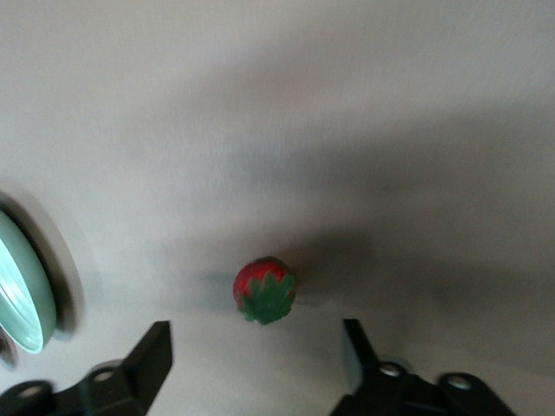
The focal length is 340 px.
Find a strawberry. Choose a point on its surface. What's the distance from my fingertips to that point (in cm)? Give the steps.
Where the fingertips would meet: at (257, 331), depth: about 16.4 cm
Strawberry: at (263, 286), depth: about 16.5 cm
Forward = object depth - fingertip depth = 16.5 - 16.4 = 0.1 cm
Right of the fingertips: about 0.3 cm
Down from the fingertips: about -2.2 cm
Distance = sqrt(forward^2 + right^2 + down^2) = sqrt(0.1^2 + 0.3^2 + (-2.2)^2) = 2.2 cm
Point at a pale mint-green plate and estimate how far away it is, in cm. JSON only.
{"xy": [16, 315], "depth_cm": 40.2}
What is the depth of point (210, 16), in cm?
15.4
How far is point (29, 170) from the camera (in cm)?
30.4
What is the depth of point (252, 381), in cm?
22.4
